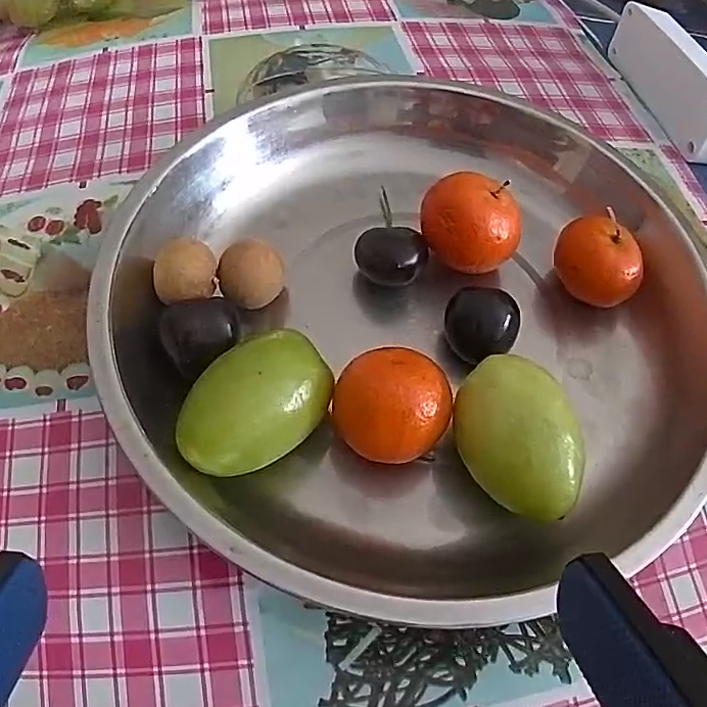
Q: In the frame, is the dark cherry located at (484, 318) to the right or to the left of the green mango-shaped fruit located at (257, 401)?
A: right
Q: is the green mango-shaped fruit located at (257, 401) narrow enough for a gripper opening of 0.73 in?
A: nope
